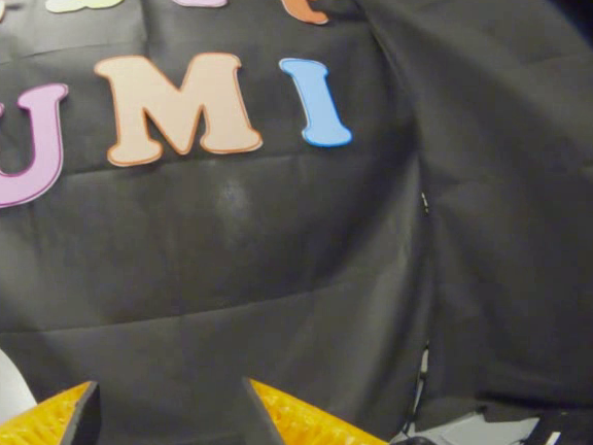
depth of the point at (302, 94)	790 mm
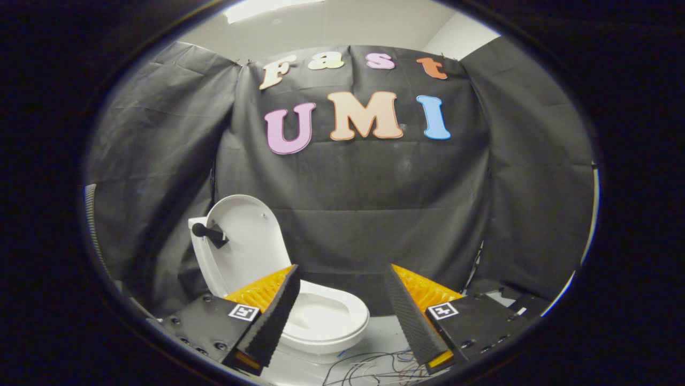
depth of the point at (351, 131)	727 mm
